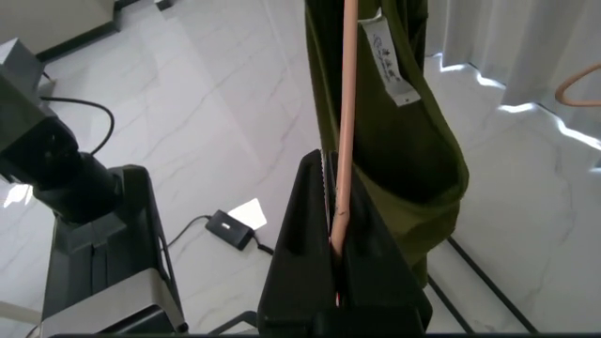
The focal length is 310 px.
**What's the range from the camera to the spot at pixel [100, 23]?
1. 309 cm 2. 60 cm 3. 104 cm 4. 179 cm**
1

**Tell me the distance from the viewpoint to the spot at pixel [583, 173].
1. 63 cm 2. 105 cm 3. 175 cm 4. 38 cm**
2

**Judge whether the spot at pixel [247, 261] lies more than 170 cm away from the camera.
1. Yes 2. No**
2

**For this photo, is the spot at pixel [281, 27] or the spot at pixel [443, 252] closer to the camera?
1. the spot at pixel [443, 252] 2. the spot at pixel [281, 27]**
1

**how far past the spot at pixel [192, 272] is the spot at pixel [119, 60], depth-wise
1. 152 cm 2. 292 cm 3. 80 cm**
1

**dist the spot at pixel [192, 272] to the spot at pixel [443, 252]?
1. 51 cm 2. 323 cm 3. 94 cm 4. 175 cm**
3

